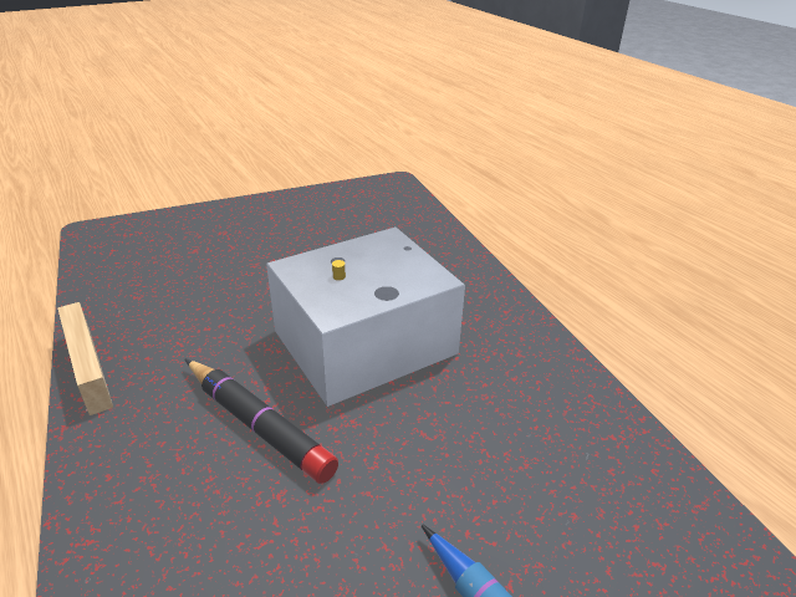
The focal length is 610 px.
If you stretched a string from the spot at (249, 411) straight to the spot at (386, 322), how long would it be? 8.2 centimetres
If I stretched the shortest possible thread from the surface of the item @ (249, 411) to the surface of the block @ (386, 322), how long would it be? 2.5 centimetres
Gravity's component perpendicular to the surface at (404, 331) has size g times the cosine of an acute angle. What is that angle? 90 deg
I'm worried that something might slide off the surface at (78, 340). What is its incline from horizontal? 0 deg
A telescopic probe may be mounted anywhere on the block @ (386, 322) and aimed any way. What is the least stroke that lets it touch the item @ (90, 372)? 9.8 centimetres
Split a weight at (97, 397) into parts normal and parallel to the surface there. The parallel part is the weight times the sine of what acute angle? 90 deg
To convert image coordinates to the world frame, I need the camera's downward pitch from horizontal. 36 deg
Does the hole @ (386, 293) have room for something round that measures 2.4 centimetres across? No
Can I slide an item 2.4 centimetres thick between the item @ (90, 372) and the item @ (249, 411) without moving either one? Yes
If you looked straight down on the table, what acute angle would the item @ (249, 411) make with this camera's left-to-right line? 41 deg
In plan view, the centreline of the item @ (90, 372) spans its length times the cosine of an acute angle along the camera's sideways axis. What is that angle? 59 deg
